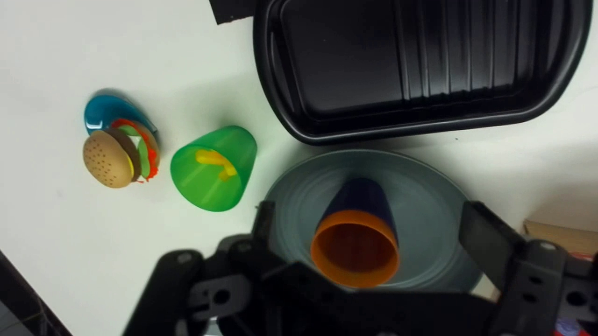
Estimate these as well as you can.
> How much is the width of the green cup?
7.4 cm
